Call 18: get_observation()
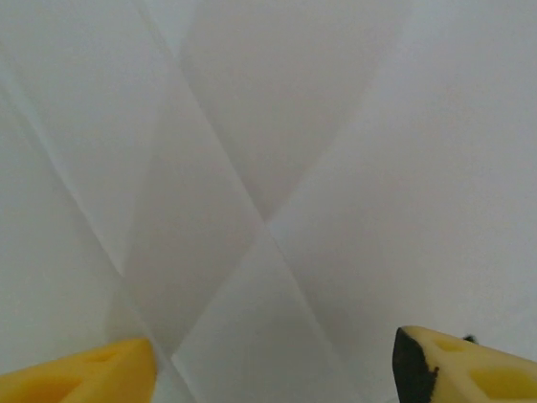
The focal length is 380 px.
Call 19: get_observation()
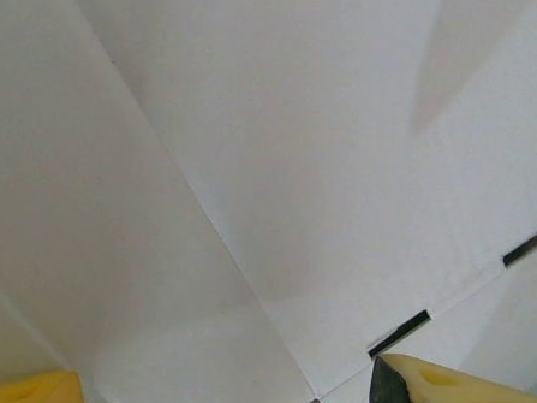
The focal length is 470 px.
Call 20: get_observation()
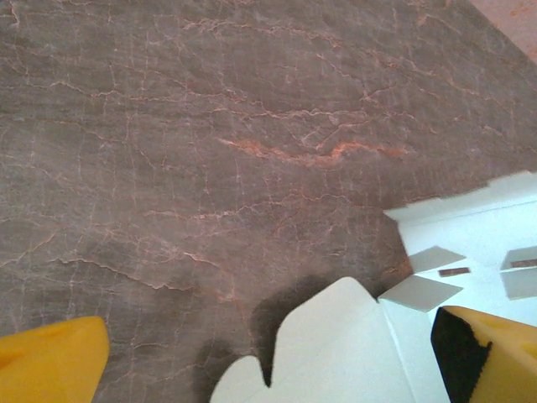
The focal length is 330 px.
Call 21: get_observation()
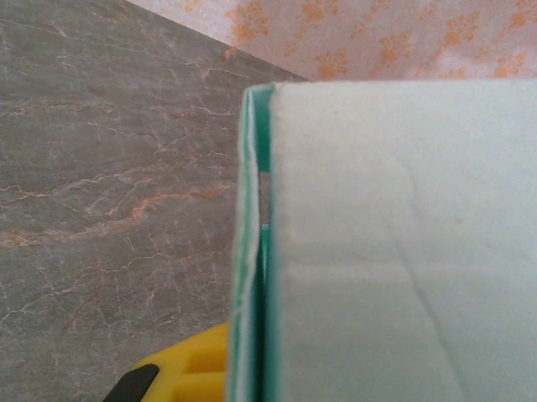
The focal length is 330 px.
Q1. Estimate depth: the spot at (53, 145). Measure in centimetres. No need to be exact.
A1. 23 cm

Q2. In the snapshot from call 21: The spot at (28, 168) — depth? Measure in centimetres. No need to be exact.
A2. 21 cm

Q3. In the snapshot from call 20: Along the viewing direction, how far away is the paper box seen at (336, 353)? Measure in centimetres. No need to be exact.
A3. 23 cm

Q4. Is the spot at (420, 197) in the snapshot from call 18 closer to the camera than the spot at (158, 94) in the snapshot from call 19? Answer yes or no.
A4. no

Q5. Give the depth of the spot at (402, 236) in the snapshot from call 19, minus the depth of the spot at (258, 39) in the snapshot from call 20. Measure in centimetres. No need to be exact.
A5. -12 cm

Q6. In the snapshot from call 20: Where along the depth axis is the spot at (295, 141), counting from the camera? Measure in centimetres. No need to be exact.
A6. 25 cm

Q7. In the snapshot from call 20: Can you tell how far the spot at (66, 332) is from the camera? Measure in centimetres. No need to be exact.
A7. 8 cm

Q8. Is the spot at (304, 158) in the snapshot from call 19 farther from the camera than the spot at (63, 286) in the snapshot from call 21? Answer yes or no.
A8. no

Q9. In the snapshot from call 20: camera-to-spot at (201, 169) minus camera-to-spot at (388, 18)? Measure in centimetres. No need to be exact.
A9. -11 cm

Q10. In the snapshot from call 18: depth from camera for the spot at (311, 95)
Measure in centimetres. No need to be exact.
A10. 10 cm

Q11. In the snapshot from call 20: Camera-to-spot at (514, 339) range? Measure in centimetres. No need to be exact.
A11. 6 cm

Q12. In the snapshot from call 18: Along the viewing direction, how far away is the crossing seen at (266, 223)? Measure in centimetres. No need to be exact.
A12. 10 cm

